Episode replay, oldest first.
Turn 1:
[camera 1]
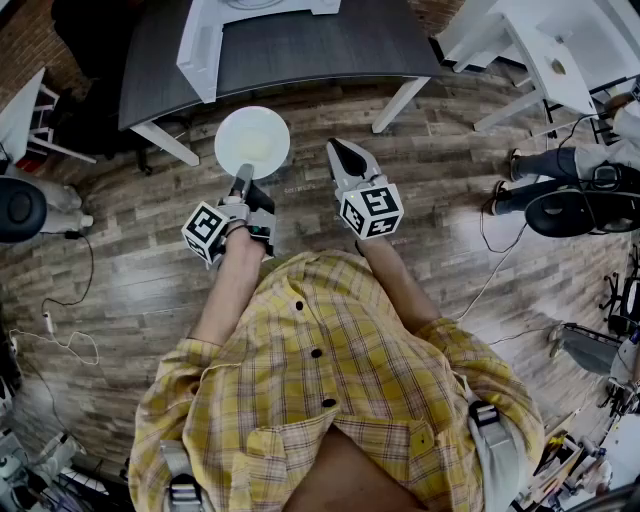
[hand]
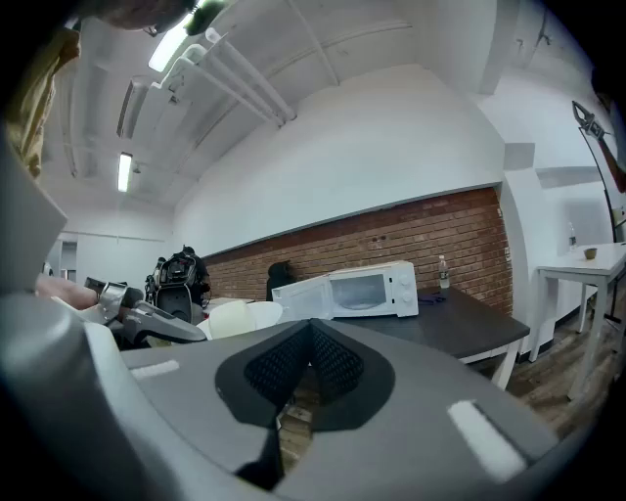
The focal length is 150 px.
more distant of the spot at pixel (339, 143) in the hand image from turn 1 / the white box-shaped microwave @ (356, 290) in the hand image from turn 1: The spot at pixel (339, 143) in the hand image from turn 1.
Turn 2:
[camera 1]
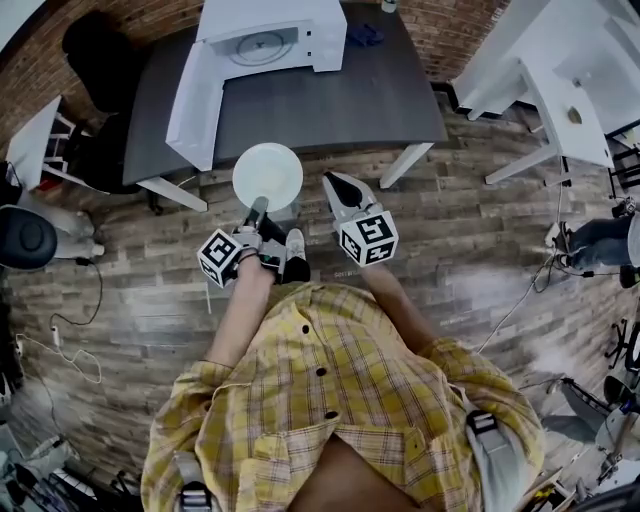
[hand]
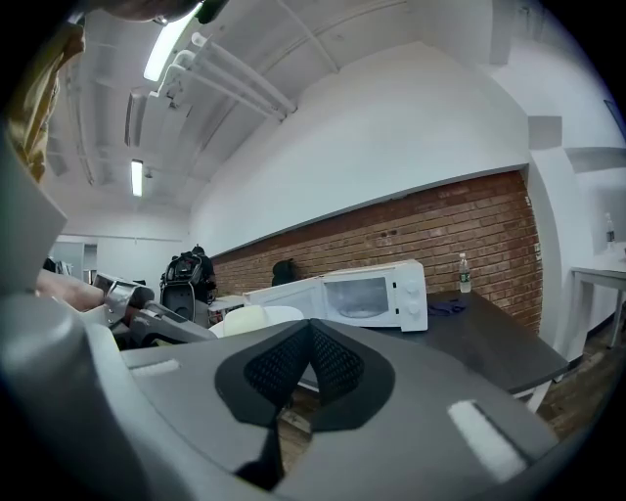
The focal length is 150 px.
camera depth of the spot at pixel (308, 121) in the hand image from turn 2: 122.2 centimeters.
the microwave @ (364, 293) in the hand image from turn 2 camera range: 83.4 centimeters.
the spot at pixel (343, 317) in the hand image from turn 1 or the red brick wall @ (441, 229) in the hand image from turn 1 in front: The spot at pixel (343, 317) in the hand image from turn 1.
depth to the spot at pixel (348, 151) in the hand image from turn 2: 99.9 centimeters.
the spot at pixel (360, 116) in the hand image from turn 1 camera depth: 108.5 centimeters.
